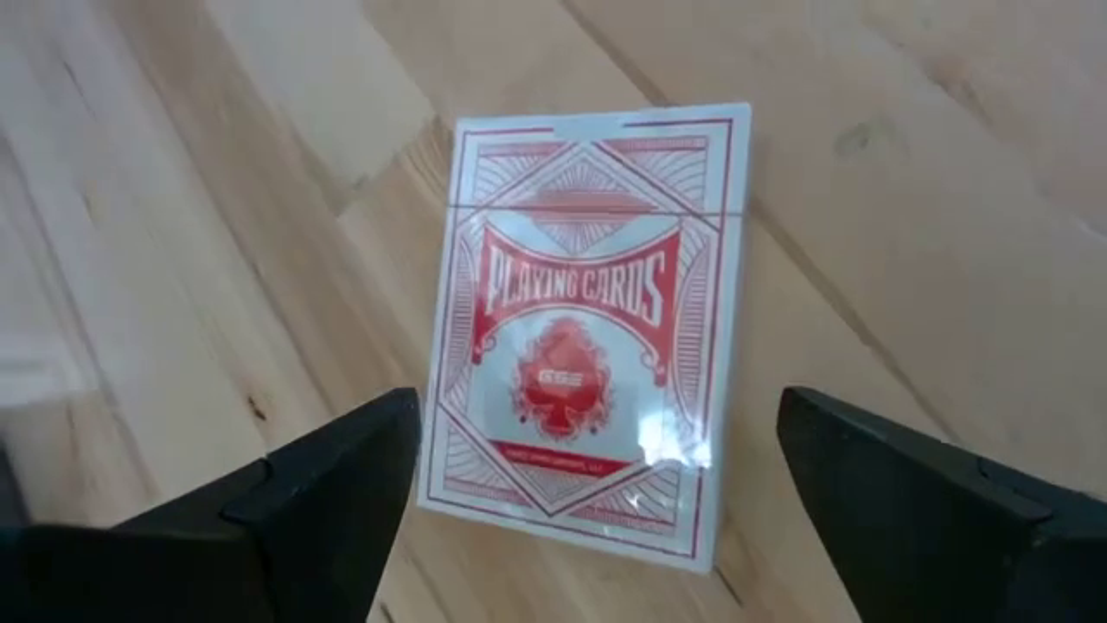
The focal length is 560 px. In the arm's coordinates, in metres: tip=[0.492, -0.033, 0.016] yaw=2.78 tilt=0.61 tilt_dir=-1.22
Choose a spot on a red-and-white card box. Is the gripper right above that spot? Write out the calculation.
Red-and-white card box: pixel (590, 286)
Going straight down, the gripper lands at: (616, 412)
Offset right in the picture ≈ -0.005 m
Offset up in the picture ≈ 0.026 m
Picture right, in the arm's axes = (cos(yaw), sin(yaw)) = (cos(2.78), sin(2.78)) = (-0.935, 0.354)
Picture up, in the arm's axes = (-sin(yaw), cos(yaw)) = (-0.354, -0.935)
Move = offset right · picture right + offset up · picture up = -0.005 · (-0.935, 0.354) + 0.026 · (-0.354, -0.935) = (-0.005, -0.026) m
Target = tip + move = (0.492, -0.033) + (-0.005, -0.026) = (0.487, -0.059) m
Length of the move = √((-0.005)² + (-0.026)²) = 0.026 m
Lined up (within 0.02 m)? 0.026 ≥ 0.02, so no
